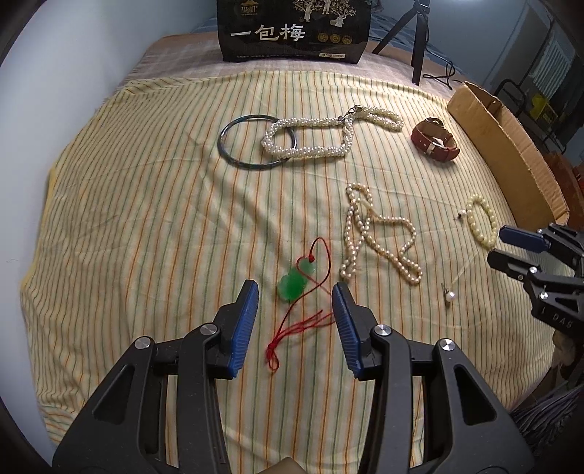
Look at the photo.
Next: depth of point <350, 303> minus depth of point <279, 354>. approx. -34 millimeters
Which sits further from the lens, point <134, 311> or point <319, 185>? point <319, 185>
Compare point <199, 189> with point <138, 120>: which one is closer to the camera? point <199, 189>
